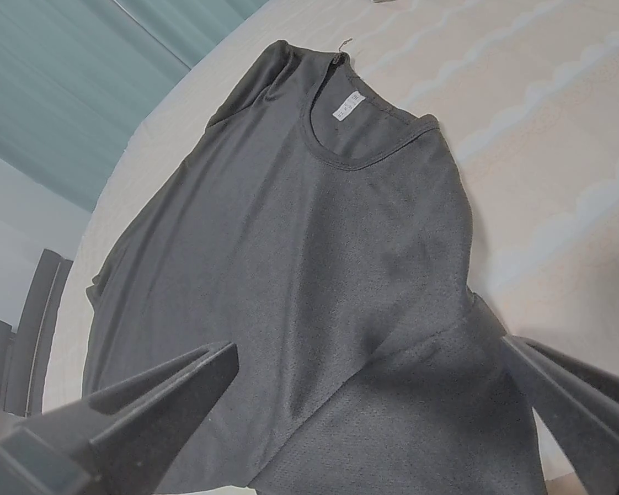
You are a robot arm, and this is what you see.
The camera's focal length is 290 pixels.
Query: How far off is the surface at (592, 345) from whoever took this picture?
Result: The z-distance from the camera to the surface at (592, 345) is 7.9 cm.
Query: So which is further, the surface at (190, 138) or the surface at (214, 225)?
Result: Of the surface at (190, 138) and the surface at (214, 225), the one farther from the camera is the surface at (190, 138).
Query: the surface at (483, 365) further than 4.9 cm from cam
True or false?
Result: True.
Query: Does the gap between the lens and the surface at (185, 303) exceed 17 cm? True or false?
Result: True.
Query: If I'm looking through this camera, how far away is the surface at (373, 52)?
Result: Along the camera's viewing axis, the surface at (373, 52) is 25.4 cm out.
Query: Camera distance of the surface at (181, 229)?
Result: The range from the camera to the surface at (181, 229) is 35.9 cm.
